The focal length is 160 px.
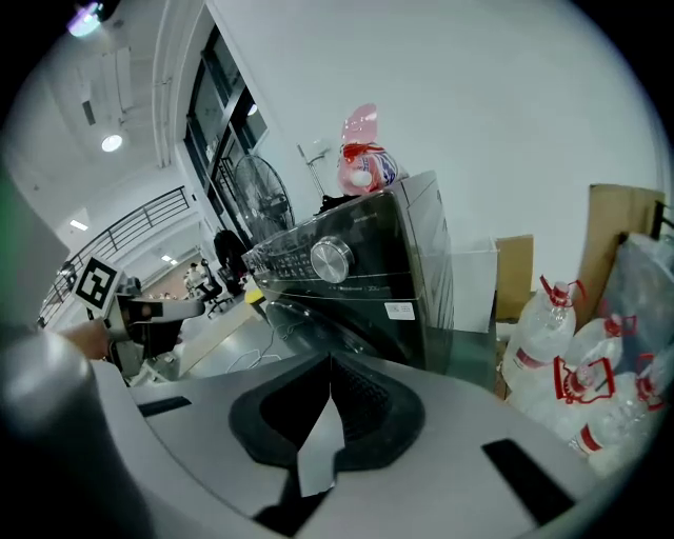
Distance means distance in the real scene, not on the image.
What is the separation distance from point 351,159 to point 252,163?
2.250 meters

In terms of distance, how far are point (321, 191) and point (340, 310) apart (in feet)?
3.163

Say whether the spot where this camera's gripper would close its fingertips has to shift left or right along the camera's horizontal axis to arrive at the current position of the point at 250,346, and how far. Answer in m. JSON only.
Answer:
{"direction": "left", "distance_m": 0.861}

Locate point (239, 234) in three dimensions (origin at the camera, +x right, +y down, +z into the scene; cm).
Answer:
(-197.2, -83.2, 301.4)

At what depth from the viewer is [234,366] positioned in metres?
1.270

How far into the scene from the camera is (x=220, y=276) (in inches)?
124.55

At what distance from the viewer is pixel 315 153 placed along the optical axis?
881 millimetres

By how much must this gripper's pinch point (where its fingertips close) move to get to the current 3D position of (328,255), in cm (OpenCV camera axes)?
(0.0, -7.7, 10.2)

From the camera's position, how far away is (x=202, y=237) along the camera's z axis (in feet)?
12.335

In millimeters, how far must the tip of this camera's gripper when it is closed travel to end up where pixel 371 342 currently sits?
218

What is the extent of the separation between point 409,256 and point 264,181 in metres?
2.158

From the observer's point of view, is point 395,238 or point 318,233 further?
point 318,233

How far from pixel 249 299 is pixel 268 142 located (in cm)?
169.3

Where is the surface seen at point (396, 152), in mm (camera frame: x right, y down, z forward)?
(308, -591, 629)

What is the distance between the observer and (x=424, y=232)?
0.687ft

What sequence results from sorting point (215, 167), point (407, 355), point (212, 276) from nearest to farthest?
point (407, 355), point (215, 167), point (212, 276)

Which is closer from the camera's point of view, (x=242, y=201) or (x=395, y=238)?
(x=395, y=238)

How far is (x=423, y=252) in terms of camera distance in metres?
0.197

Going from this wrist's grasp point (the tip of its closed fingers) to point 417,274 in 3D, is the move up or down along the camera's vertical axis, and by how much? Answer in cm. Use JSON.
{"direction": "up", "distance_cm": 5.2}

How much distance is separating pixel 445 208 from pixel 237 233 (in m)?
3.574

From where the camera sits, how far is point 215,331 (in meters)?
2.142

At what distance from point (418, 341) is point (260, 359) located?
4.742 feet

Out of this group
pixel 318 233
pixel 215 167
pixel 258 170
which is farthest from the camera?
pixel 215 167

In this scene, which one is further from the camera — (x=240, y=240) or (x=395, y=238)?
(x=240, y=240)

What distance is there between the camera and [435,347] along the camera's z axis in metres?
0.288

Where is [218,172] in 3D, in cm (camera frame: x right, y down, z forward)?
(-215.9, -191.6, 229.9)

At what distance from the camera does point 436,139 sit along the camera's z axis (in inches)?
19.57
